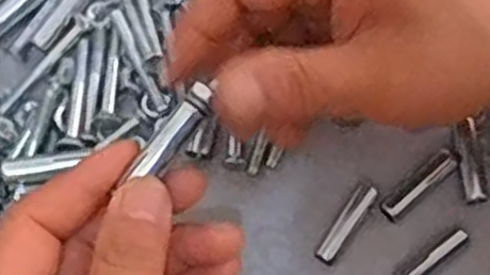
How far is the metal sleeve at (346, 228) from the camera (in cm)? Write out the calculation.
Endpoints: (372, 184), (320, 261)
Physical size ≈ 4.1 cm
Size in pixels = √((372 − 320)² + (261 − 184)²) = 93 px
Focal length ≈ 790 px
Distance = focal length × physical size ÷ size in pixels = 790 × 4.1 ÷ 93 = 34.8 cm
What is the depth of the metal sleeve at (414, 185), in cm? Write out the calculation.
Endpoints: (383, 214), (454, 154)
Physical size ≈ 4.2 cm
Size in pixels = √((454 − 383)² + (214 − 154)²) = 93 px
Distance = focal length × physical size ÷ size in pixels = 790 × 4.2 ÷ 93 = 35.7 cm
